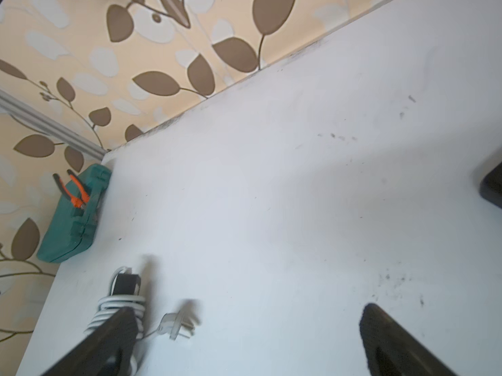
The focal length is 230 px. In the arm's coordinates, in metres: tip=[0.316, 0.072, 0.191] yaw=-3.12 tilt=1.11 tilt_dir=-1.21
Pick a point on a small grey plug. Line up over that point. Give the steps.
Small grey plug: pixel (172, 324)
Going straight down, the gripper lands at: (344, 332)
Error right in the image ~ -0.222 m
Error up in the image ~ 0.009 m
Image right, in the arm's axes = (cos(yaw), sin(yaw)) = (cos(-3.12), sin(-3.12)) = (-1.000, -0.022)
Image up, in the arm's axes = (-sin(yaw), cos(yaw)) = (0.022, -1.000)
Move = error right * image right + error up * image up = -0.222 * (-1.000, -0.022) + 0.009 * (0.022, -1.000) = (0.222, -0.004) m
Goal = tip + move = (0.316, 0.072) + (0.222, -0.004) = (0.538, 0.068) m
Length of the move = sqrt(0.222**2 + (-0.004)**2) = 0.222 m
Lined up before moving (within 0.02 m)? 0.222 >= 0.02, so no
